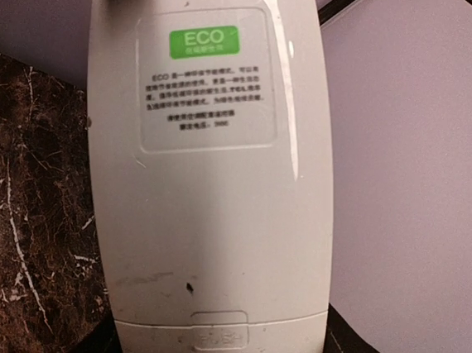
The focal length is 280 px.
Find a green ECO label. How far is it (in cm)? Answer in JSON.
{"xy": [214, 40], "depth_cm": 5.7}
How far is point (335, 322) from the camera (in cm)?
6.4
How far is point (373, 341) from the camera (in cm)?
45.8
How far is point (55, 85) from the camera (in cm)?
56.0
